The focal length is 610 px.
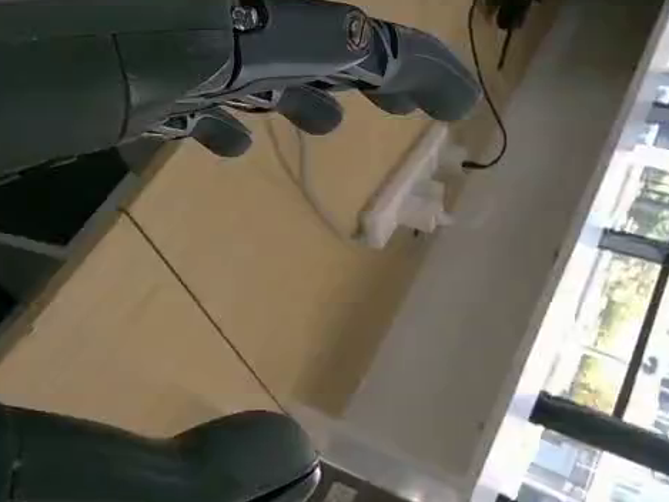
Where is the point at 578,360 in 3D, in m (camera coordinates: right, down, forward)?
(0.813, 0.365, 2.044)

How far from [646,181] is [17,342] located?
86.05 inches

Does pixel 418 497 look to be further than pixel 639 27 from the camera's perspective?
No

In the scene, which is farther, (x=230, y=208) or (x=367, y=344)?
(x=367, y=344)

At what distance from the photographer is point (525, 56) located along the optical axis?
0.87m

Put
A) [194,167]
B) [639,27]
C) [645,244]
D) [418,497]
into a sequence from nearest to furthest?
[194,167] < [418,497] < [639,27] < [645,244]

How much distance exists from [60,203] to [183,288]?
1.950 feet

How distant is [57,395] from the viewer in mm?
431

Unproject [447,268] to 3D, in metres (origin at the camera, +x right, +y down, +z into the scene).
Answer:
(0.143, 0.023, 0.784)

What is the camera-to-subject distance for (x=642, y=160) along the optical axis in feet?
7.11

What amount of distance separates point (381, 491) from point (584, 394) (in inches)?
65.66

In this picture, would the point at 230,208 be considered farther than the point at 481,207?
No

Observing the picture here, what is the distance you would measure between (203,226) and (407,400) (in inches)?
13.80

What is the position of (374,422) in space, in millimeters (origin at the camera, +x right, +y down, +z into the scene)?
(46, 201, 714)

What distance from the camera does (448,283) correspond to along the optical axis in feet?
2.54

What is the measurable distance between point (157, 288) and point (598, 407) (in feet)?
6.04

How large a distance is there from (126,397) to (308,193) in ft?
0.82

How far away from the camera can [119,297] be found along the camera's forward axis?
448 mm

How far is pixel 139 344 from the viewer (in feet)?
1.56

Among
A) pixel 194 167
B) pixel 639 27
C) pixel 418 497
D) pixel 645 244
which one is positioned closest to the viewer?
pixel 194 167

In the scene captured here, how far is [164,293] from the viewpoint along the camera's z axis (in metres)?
0.48

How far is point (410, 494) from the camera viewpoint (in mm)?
640

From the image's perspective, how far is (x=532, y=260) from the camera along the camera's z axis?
0.75m
